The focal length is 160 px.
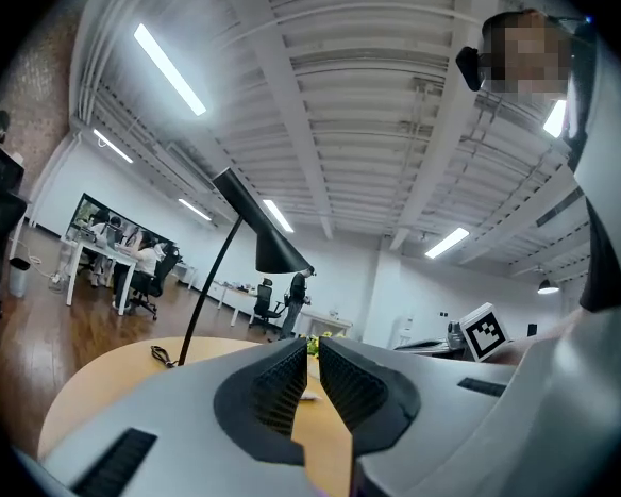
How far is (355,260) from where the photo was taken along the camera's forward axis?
13.875 feet

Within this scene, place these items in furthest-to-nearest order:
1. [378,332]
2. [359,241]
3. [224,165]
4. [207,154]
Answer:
[359,241], [378,332], [224,165], [207,154]

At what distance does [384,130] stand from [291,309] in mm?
3259

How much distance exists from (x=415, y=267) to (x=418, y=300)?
87.9 cm

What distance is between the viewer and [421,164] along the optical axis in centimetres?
182.5

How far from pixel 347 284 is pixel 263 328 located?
2.465 metres

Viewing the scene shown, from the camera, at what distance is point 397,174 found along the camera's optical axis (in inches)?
85.27

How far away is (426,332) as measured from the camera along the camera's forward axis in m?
3.265

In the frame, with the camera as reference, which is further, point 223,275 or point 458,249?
point 223,275

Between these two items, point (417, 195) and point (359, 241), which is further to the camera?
point (359, 241)

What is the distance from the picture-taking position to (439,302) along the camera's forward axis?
340.6cm

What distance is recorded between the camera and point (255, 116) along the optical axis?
1.878m

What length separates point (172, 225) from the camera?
4.894 meters

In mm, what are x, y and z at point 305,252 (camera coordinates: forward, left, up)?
(4659, 139, -122)

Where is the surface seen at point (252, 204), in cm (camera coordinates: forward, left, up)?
(31.6, 11.8, 8.9)

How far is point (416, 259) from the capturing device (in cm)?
386.4

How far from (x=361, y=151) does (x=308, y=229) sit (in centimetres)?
303.3

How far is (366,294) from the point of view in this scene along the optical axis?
3.883m

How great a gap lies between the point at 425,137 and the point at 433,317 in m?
4.082

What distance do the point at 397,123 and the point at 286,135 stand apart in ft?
4.949

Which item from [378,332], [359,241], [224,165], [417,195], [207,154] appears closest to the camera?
[417,195]

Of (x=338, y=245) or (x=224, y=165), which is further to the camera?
(x=338, y=245)

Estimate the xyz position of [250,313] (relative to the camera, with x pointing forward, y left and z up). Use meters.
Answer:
(4.521, 1.830, -1.949)
